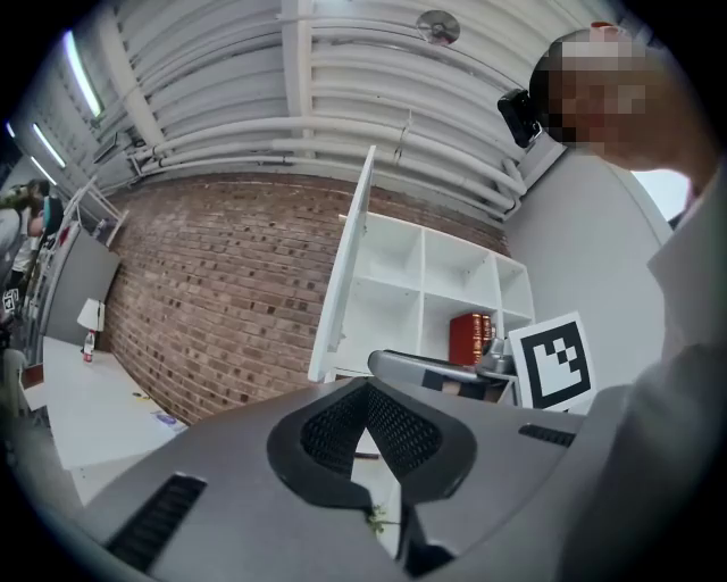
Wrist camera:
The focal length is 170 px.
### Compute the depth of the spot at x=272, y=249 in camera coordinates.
37.3 inches

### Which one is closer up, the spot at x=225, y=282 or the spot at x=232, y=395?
The spot at x=232, y=395

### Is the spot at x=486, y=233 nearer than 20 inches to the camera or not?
Nope

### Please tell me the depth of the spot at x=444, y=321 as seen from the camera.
32.7 inches

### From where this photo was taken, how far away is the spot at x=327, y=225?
41.4 inches

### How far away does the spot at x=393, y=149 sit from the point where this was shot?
39.7 inches

